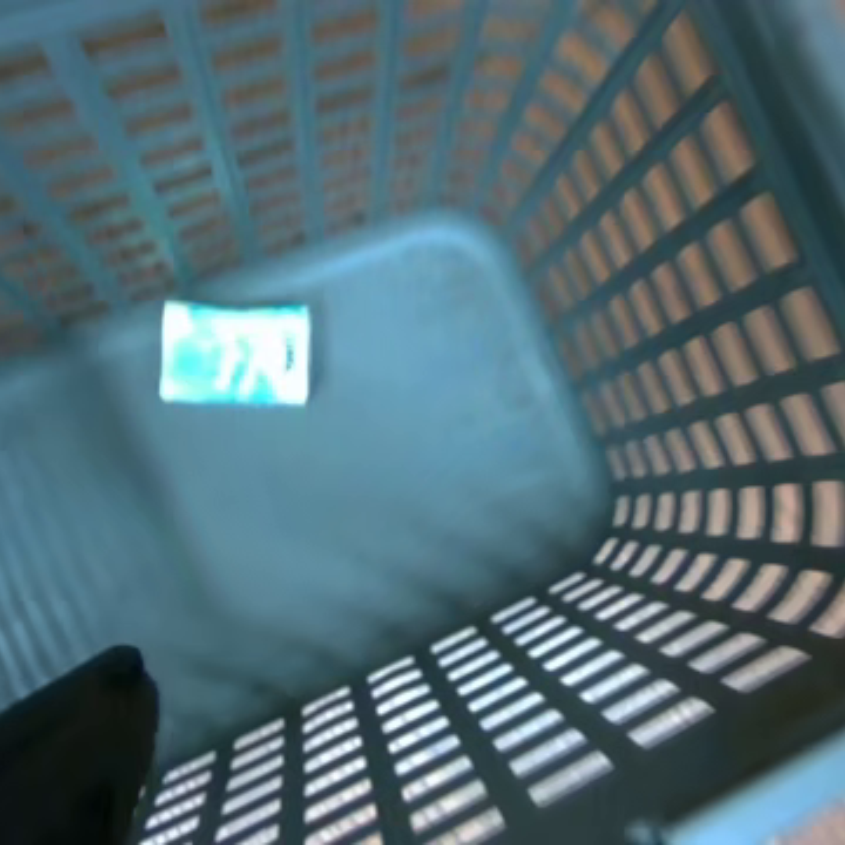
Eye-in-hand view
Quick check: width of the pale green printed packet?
51 mm
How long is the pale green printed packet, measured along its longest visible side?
76 mm
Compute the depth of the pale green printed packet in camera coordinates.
410 mm
